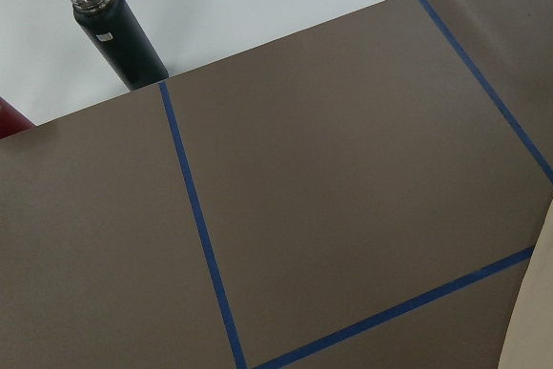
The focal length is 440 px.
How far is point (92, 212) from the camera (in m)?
0.543
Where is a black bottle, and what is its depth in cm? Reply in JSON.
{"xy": [114, 30], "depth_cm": 60.3}
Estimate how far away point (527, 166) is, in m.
0.525
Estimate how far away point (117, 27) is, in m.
0.604
